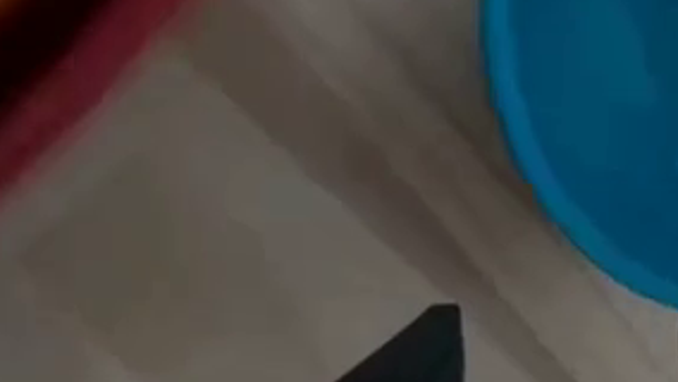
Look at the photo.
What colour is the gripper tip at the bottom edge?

The gripper tip is black.

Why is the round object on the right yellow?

The round object on the right is blue, not yellow.

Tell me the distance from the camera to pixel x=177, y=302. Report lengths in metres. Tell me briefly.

In camera coordinates, pixel x=177, y=302 has a depth of 0.223 meters.

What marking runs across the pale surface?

Blurry diagonal darker bands

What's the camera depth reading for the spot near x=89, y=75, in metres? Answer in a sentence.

The camera sees the spot near x=89, y=75 at a depth of 0.116 meters.

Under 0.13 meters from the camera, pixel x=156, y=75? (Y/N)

N

